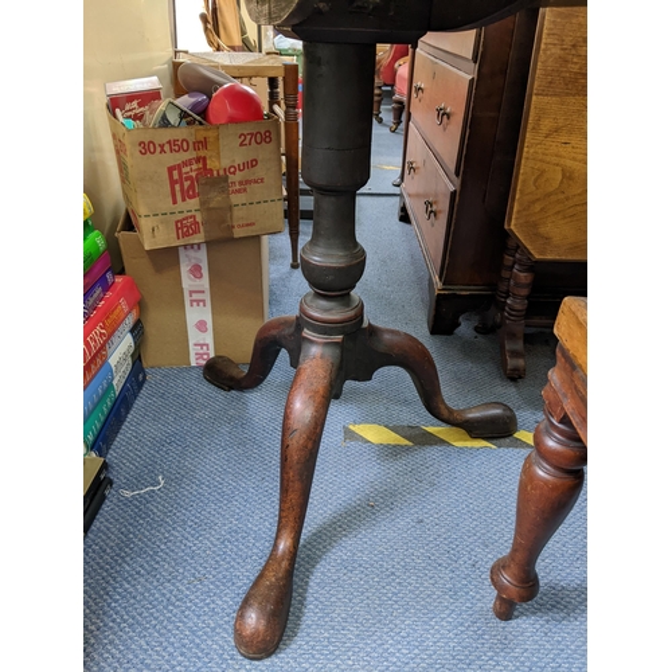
**Question:** What length does the yellow and black hazard tape located at column 429, row 437 have? Use m.
**Answer:** 0.37 m

**Question:** What's the camera depth reading for the yellow and black hazard tape located at column 429, row 437? Use m.
**Answer:** 1.61 m

**Question:** Depth of the blue book located at column 108, row 399 from the viewer? Use m.
**Answer:** 1.53 m

**Question:** Work out how far the red book located at column 109, row 315 is from the camera's viewpoint. Use m.
**Answer:** 1.54 m

